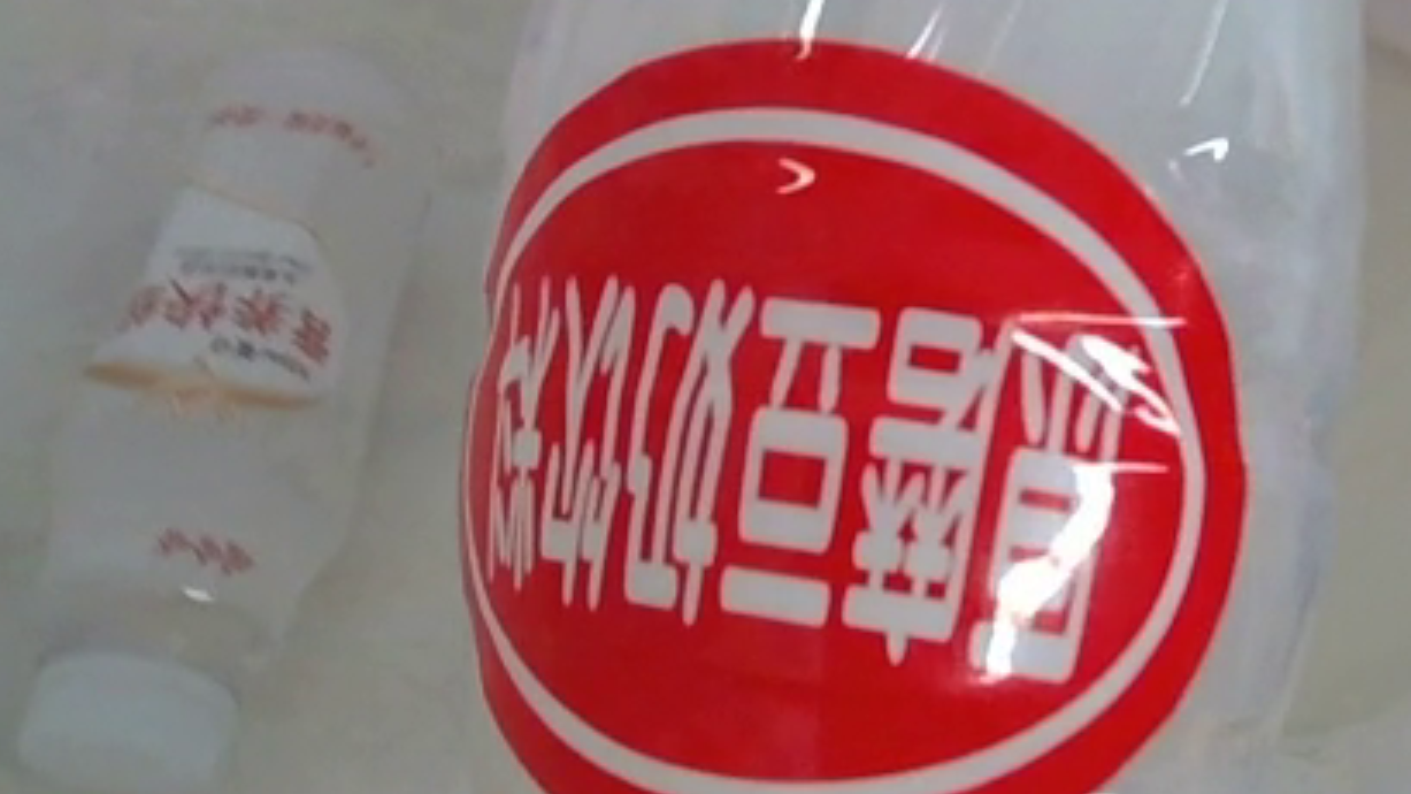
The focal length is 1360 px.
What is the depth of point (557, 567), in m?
0.060
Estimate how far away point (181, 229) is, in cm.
33.0
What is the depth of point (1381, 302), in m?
0.279
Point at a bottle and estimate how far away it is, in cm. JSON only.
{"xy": [208, 457], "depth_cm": 29.6}
